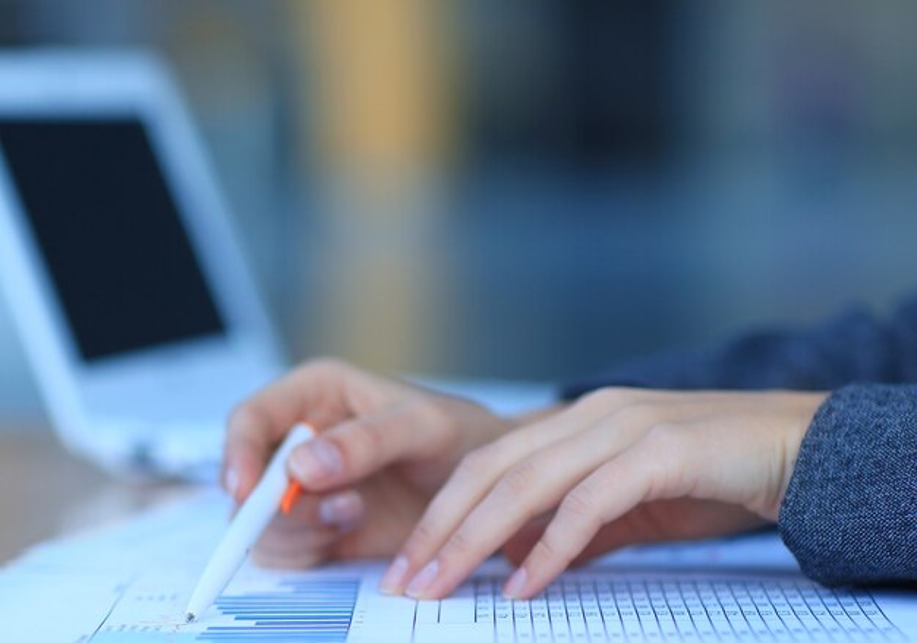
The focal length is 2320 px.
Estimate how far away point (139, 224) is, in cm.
148.2
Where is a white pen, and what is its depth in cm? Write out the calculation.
Pixel: (246, 526)
Edges: (189, 621), (305, 425)
Span in pixels = √((305 - 189)² + (621 - 425)²) = 228 px
Real span ≈ 9.8 cm
Distance from the camera = focal length · real span / span in pixels = 2320 · 9.8 / 228 = 99.7 cm
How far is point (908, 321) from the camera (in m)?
1.236
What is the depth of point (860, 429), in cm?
97.7
